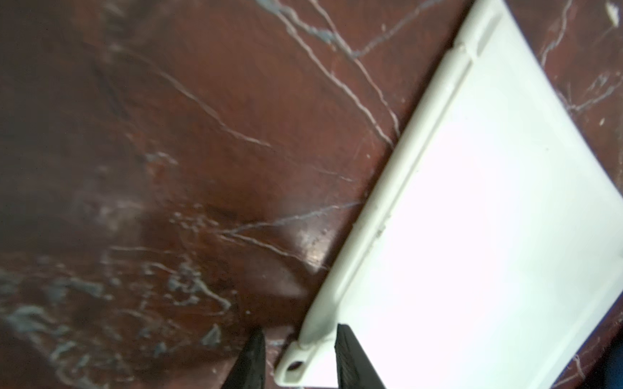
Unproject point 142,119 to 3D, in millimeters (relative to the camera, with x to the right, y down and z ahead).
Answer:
(-44, -18, 62)

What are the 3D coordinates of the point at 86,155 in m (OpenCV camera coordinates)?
(-0.058, -0.009, 0.059)

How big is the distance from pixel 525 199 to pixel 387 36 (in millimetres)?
105

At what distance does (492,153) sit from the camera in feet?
0.349

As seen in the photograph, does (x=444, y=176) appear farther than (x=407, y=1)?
Yes

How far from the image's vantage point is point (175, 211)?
71 millimetres

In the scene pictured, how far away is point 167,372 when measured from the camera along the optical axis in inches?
3.34

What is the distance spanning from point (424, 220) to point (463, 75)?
52 millimetres

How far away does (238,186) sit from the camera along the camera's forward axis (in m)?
0.075

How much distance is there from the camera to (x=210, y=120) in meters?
0.067

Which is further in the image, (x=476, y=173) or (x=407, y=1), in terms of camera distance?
(x=476, y=173)

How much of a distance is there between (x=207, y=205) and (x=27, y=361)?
6.8 cm

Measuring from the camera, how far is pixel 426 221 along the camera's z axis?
104 millimetres

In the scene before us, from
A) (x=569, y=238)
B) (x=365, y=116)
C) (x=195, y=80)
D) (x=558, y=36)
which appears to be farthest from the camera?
(x=569, y=238)

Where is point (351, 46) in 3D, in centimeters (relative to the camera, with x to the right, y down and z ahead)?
(1.2, -4.3, 7.6)

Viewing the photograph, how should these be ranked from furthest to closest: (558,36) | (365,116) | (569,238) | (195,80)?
(569,238), (558,36), (365,116), (195,80)

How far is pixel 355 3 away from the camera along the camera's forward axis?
7.3cm

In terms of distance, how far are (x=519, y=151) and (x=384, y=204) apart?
71mm

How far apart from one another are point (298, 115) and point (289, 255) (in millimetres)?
46

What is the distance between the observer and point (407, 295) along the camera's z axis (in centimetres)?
11.3

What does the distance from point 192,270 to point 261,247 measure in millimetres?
23

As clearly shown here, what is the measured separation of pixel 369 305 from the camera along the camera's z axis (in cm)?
10.7

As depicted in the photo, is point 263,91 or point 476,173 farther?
point 476,173
